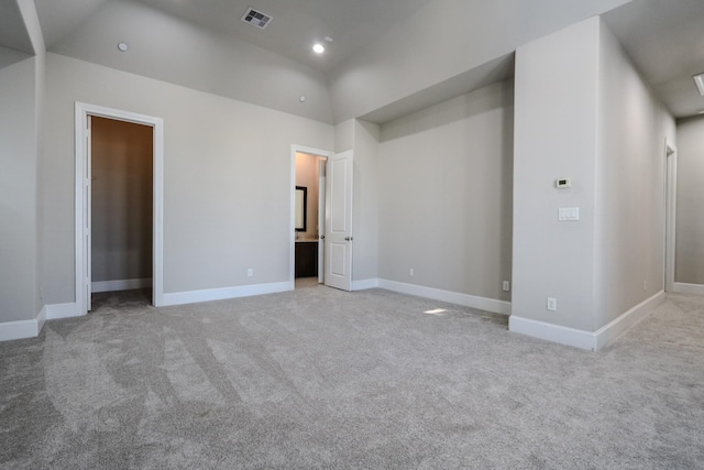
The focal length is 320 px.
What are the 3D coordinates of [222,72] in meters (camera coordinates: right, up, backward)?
(-1.80, 2.27, -4.43)

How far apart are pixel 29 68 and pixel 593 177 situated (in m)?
5.32

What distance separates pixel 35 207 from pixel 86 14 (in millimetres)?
2089

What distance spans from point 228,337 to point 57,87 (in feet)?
11.3

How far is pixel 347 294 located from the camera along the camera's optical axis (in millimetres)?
5168

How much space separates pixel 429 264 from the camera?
4.94 metres

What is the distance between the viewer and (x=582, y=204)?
2.91m

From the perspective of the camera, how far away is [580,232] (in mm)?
2924

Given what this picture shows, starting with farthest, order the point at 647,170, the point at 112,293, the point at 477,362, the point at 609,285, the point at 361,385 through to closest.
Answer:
the point at 112,293 > the point at 647,170 > the point at 609,285 > the point at 477,362 > the point at 361,385

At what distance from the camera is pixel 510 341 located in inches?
120

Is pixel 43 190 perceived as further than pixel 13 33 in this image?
Yes

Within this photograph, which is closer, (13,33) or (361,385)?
(361,385)

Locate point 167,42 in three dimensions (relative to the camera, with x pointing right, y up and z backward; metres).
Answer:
(-2.25, 2.35, -3.89)

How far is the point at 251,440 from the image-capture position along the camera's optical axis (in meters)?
1.57

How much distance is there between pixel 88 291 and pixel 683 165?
919 cm

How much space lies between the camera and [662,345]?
298 centimetres

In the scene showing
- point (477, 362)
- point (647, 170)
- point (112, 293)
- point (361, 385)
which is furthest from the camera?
point (112, 293)

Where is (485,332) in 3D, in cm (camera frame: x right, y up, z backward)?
(138, -101, -329)

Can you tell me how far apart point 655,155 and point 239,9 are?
18.6 ft

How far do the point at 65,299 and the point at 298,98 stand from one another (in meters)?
4.16

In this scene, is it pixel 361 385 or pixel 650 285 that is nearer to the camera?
pixel 361 385

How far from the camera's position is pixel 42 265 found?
3432mm

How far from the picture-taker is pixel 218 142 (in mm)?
4695
